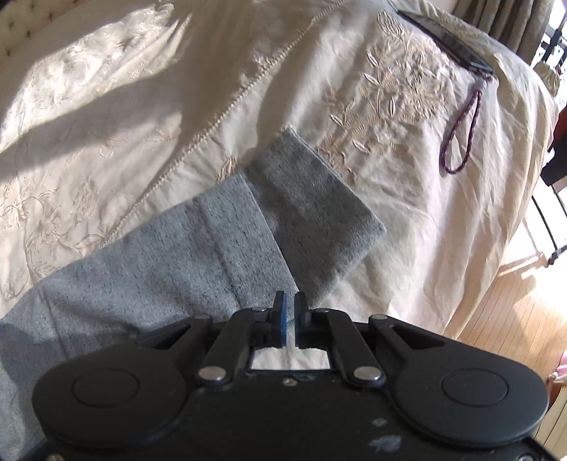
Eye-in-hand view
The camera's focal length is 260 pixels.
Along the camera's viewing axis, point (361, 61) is 287 mm out.
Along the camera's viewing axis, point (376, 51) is 283 mm out.
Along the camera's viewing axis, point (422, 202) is 249 mm out.
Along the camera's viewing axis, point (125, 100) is 386 mm out.
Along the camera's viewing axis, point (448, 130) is 273 mm out.
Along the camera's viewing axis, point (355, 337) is 75 mm out.
